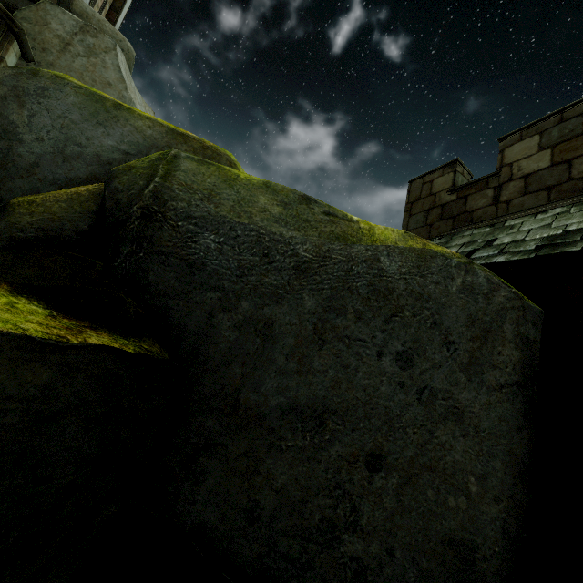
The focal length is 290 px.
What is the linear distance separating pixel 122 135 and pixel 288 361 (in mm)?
3738

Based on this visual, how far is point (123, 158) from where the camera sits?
3.85 m

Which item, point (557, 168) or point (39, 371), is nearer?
point (39, 371)

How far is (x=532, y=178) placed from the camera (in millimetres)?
5141

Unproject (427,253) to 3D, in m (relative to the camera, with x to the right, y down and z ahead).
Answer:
(1.48, -0.41, 3.16)

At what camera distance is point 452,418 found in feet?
9.59

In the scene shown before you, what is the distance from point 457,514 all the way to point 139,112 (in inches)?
242

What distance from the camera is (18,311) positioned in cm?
180

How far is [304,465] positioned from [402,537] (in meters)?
1.09

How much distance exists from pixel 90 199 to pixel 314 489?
3692mm

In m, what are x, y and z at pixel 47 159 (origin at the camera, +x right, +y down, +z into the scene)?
(-2.96, -1.60, 3.54)

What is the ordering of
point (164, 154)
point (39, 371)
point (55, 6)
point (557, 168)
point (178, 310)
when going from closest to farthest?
point (39, 371), point (178, 310), point (164, 154), point (557, 168), point (55, 6)

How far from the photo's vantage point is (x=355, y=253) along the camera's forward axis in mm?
3000

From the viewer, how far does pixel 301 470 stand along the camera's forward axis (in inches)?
107

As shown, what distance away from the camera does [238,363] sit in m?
2.77

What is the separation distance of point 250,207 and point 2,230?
7.28ft

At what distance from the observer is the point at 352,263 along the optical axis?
298 centimetres

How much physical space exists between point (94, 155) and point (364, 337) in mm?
4024

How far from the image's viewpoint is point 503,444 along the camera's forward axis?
2.97 m

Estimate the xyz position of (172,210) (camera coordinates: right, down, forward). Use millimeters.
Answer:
(-1051, -712, 2576)

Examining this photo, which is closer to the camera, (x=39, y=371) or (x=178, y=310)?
(x=39, y=371)

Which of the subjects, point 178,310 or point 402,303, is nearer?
point 178,310

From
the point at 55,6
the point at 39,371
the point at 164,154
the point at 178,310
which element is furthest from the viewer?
the point at 55,6
